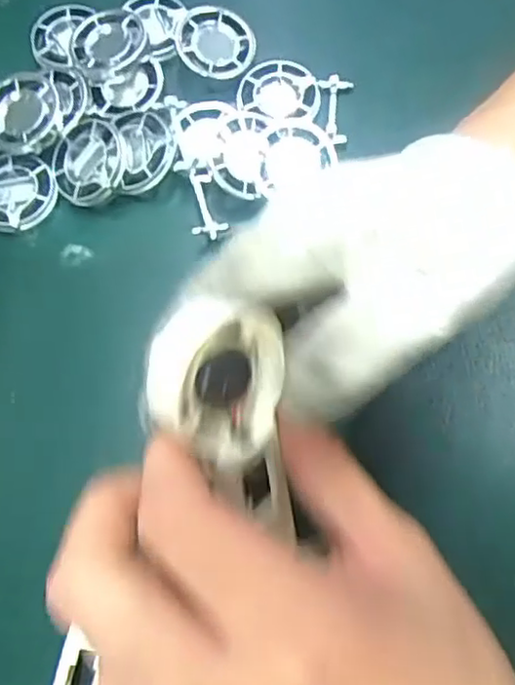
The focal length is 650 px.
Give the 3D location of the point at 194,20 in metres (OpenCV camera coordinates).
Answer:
(-0.031, -0.157, 0.315)

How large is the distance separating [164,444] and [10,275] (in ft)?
0.525

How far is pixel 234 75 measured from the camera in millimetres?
316

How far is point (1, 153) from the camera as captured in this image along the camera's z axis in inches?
11.79

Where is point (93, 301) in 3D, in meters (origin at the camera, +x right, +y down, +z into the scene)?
(-0.075, -0.019, 0.295)

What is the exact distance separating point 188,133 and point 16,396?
0.142 metres

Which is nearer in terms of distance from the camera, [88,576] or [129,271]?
[88,576]

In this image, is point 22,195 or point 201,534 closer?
point 201,534

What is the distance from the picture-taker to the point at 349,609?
0.481 ft

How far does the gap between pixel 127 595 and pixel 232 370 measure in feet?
0.202

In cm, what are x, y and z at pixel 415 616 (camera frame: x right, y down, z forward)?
(3.7, 6.5, 15.6)

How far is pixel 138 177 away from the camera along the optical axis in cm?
29.5

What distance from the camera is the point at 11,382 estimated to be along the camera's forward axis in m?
0.283

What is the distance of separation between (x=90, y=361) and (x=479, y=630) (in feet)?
0.624

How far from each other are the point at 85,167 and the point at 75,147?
12 millimetres

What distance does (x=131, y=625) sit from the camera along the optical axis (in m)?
0.144

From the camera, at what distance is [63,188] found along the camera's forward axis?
0.974ft

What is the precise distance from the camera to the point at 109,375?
0.288 metres

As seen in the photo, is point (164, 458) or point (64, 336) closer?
point (164, 458)

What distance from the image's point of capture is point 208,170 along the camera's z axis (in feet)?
0.964
